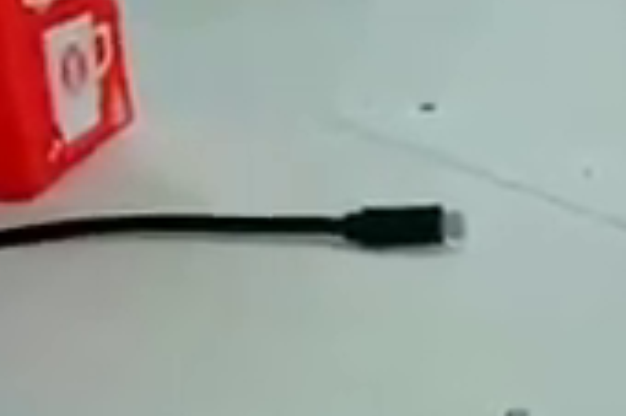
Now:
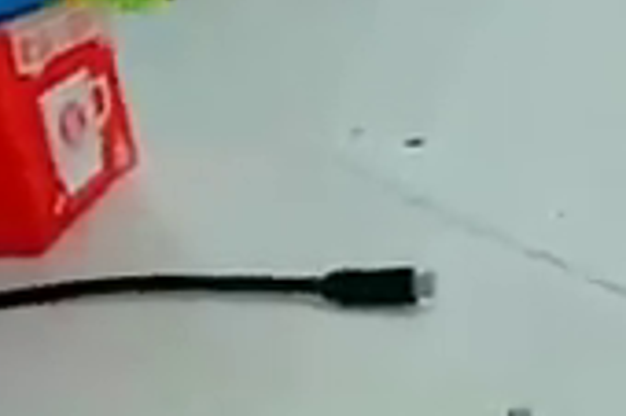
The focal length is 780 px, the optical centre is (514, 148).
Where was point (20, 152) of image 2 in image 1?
[18, 91]
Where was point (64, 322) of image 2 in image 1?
[58, 260]
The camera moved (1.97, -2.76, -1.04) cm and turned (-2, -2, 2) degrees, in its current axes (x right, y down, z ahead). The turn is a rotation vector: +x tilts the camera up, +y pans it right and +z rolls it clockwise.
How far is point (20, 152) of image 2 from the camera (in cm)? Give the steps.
Same point in image 1: (18, 91)
Lens distortion: too large to triangulate
Estimated depth ≈ 26.9 cm
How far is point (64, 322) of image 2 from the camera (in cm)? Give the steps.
Same point in image 1: (58, 260)
Lens distortion: too large to triangulate
Estimated depth ≈ 23.6 cm
